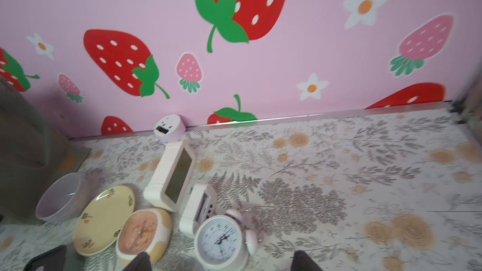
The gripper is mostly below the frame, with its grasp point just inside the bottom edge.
**Question:** How much does the wrist need to advance for the fingertips to be even with the white twin-bell alarm clock at 219,244?
a: 14 cm b: 26 cm
**Answer:** a

